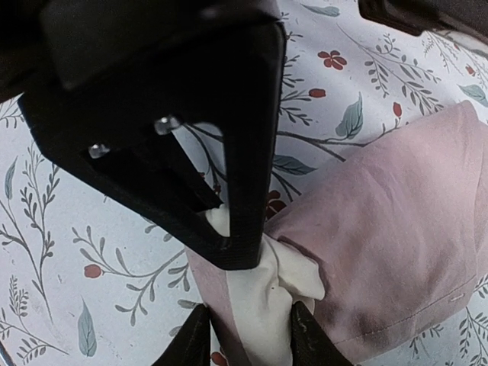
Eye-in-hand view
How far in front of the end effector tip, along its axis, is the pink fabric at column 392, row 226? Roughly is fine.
0.02 metres
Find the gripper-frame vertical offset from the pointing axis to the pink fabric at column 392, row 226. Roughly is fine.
up by 0.03 metres
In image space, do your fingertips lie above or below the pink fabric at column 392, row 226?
below
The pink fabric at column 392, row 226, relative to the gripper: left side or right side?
right
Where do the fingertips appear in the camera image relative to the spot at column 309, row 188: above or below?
below
